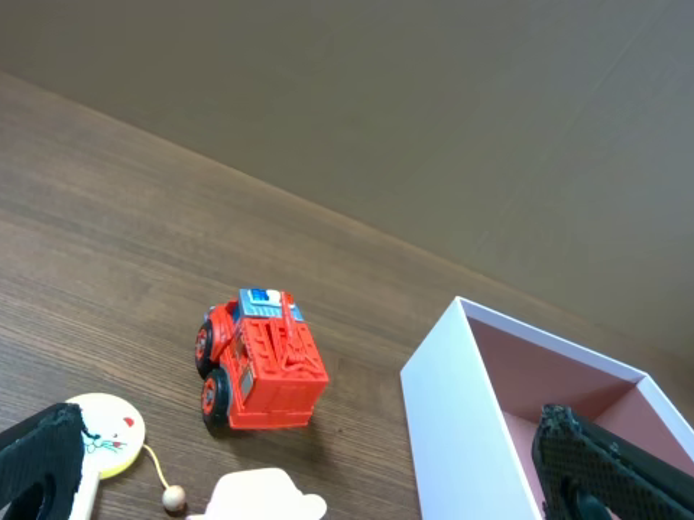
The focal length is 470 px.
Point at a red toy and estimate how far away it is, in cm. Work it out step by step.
Pixel: (258, 356)
Opposite edges: (261, 289), (261, 428)
Span in pixels = 428 - 289 = 139 px
True span ≈ 8.4 cm
Distance = focal length * true span / span in pixels = 470 * 8.4 / 139 = 28.4 cm
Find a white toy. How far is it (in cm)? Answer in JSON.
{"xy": [258, 496], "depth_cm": 22.0}
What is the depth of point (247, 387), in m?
0.258
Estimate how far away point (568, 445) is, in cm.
8.3
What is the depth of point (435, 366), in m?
0.360
